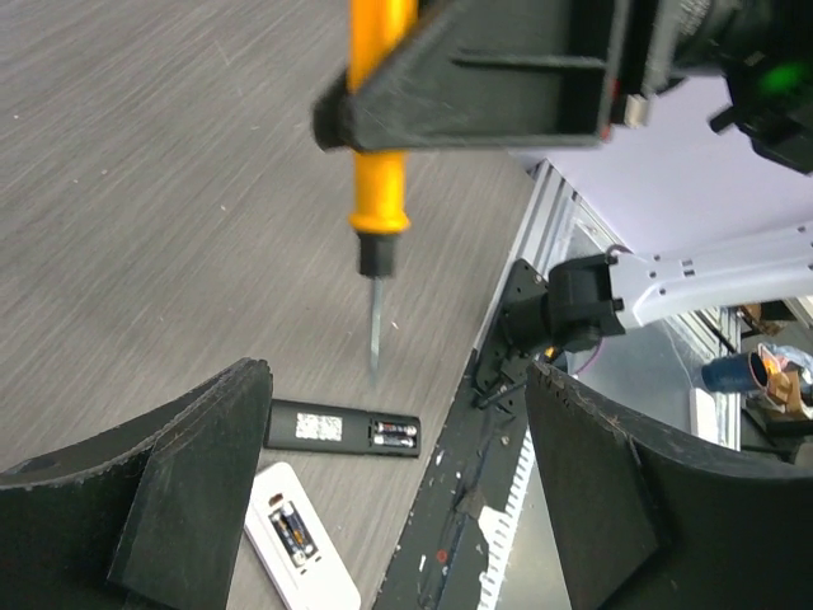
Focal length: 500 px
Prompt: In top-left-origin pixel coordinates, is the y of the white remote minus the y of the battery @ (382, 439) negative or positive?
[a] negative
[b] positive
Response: [b] positive

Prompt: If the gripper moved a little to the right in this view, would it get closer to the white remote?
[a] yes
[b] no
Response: [b] no

